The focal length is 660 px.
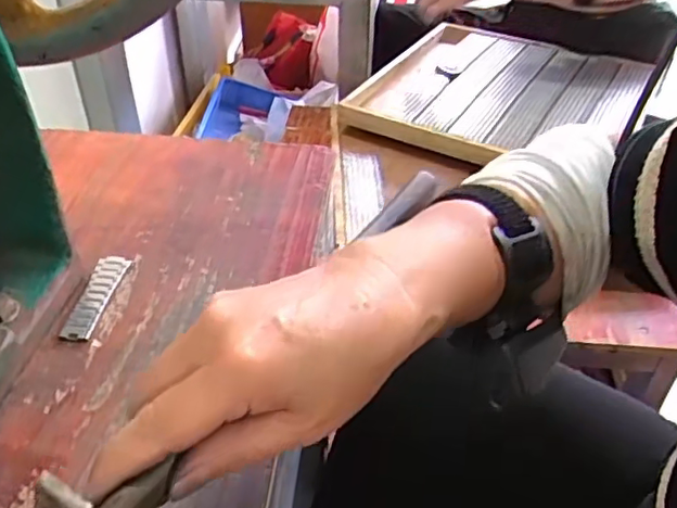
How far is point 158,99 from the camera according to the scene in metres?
1.619

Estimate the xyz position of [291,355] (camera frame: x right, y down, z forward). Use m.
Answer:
(-0.017, 0.036, 0.233)

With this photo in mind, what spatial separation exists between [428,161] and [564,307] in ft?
2.058

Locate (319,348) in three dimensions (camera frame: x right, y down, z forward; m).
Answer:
(-0.007, 0.034, 0.238)

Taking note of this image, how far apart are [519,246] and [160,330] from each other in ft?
0.720

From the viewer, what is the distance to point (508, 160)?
35.8 centimetres

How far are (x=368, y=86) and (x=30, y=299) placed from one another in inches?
29.52

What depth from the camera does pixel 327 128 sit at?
3.397 ft

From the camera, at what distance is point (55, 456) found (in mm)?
332

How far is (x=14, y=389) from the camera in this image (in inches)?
14.23

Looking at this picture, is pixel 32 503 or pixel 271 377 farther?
pixel 32 503

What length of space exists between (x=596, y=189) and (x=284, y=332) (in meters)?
0.196

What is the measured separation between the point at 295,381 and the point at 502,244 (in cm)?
12.5

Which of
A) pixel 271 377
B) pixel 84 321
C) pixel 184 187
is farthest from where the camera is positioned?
pixel 184 187

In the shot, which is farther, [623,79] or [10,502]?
[623,79]

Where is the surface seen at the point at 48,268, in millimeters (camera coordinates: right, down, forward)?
(-182, 9, 413)

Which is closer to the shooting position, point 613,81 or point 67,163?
point 67,163

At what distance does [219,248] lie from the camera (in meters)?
0.461

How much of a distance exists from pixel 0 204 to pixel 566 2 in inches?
36.03

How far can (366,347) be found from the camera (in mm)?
248

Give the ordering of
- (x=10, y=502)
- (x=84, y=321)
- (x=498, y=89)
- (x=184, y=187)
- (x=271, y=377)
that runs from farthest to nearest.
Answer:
(x=498, y=89) → (x=184, y=187) → (x=84, y=321) → (x=10, y=502) → (x=271, y=377)

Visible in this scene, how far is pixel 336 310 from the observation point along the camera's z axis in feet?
0.816

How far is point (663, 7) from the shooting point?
3.802 feet
